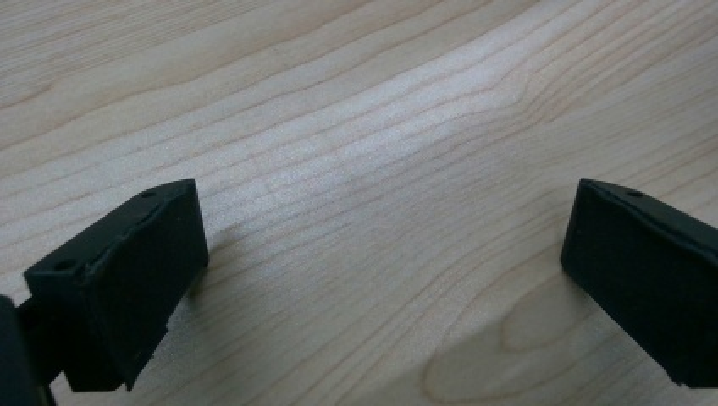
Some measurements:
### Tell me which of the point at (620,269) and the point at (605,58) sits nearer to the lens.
point at (620,269)

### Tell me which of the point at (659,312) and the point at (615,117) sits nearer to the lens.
point at (659,312)

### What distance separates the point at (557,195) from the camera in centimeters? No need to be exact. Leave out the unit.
10

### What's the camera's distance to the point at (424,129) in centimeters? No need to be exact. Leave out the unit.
11

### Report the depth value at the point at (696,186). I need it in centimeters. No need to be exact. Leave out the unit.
11

